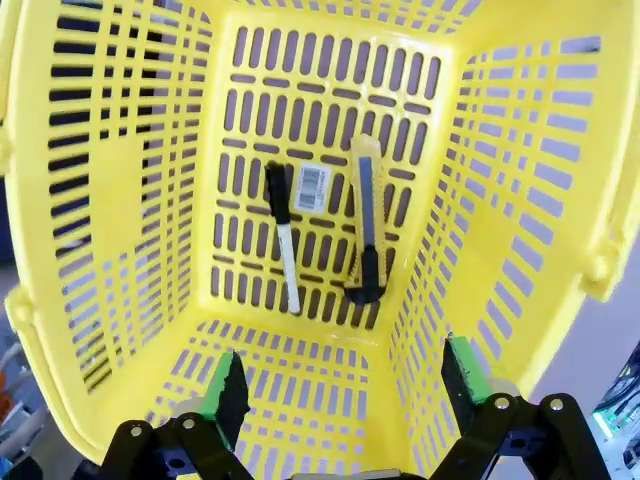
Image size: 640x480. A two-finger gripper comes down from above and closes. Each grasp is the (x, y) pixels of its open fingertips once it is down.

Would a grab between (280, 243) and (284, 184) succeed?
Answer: No

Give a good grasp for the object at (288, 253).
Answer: [[270, 244], [306, 242]]

